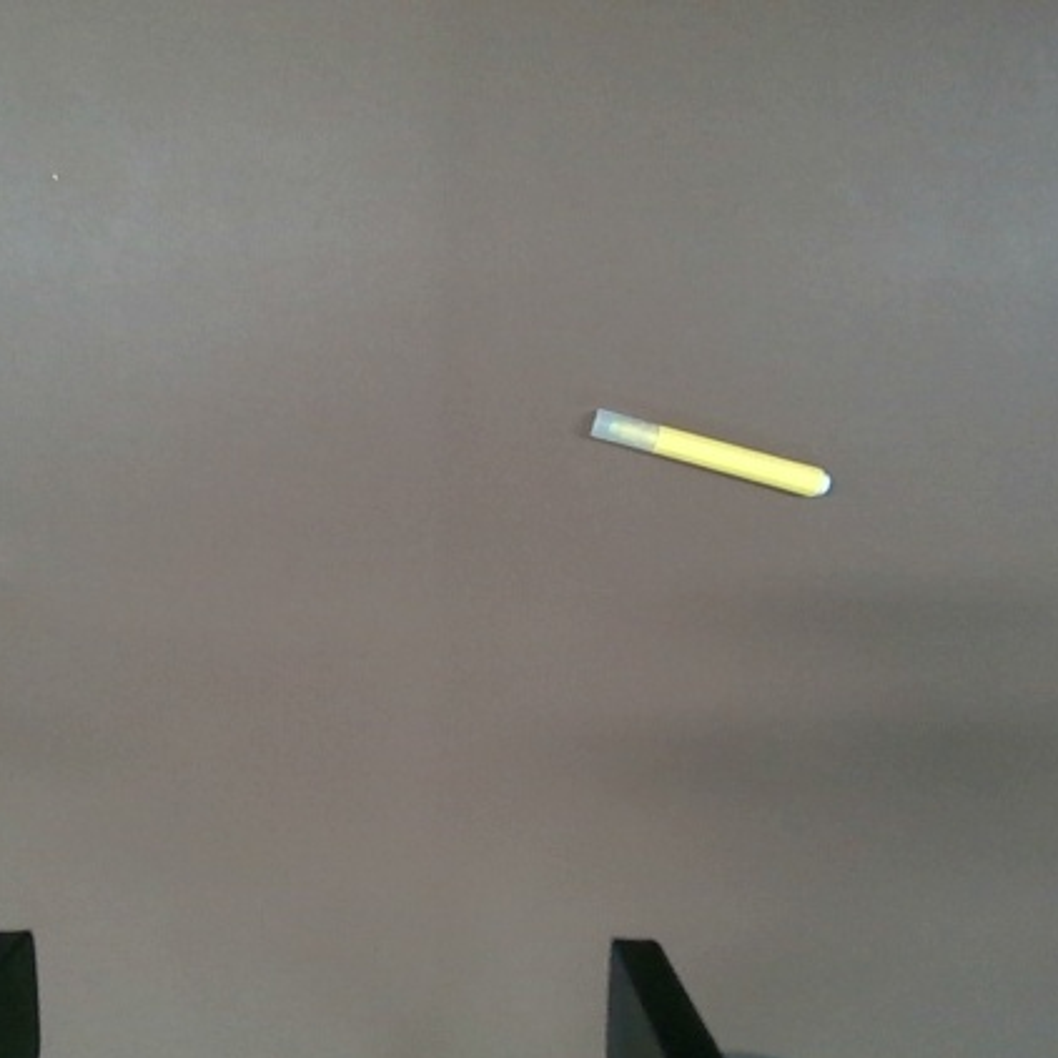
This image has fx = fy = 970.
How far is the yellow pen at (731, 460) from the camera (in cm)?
53.7
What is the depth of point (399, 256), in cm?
53.2
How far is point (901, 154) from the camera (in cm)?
49.8
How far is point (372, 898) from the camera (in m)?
0.627
